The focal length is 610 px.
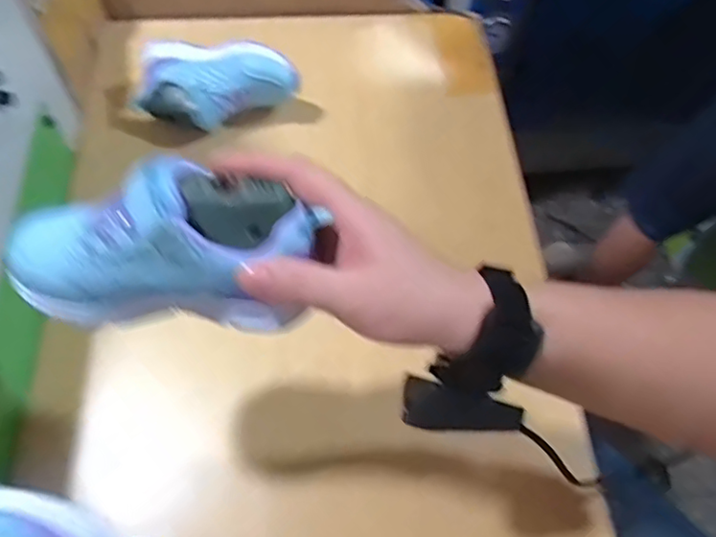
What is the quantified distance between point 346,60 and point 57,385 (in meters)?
0.472

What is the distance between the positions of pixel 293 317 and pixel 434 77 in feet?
1.523

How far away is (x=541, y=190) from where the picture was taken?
1.599 m

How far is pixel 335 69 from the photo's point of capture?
28.33 inches

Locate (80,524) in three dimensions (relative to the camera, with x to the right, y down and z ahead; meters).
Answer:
(-0.118, 0.108, 0.259)

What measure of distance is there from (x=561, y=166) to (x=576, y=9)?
45.9 cm

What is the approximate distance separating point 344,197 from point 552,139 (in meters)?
1.382

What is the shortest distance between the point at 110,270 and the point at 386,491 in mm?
277

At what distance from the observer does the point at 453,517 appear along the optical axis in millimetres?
469

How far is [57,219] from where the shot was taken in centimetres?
32.9

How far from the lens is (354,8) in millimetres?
769

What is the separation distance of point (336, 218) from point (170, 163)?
0.090 metres

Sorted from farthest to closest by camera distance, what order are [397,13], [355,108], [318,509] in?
1. [397,13]
2. [355,108]
3. [318,509]

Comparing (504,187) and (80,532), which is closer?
(80,532)

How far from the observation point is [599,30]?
126.9cm

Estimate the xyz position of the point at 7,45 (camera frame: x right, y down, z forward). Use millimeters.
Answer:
(-299, -190, 522)

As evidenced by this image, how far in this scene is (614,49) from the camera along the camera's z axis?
1287 mm

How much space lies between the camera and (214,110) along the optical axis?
2.119 ft

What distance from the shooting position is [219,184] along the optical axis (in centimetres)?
31.4

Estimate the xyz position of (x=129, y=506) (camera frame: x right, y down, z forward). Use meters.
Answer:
(-0.177, 0.185, 0.475)

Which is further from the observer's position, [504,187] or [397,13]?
[397,13]

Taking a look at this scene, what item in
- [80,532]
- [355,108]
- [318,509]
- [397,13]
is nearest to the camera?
[80,532]

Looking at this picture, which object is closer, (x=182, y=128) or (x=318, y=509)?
(x=318, y=509)
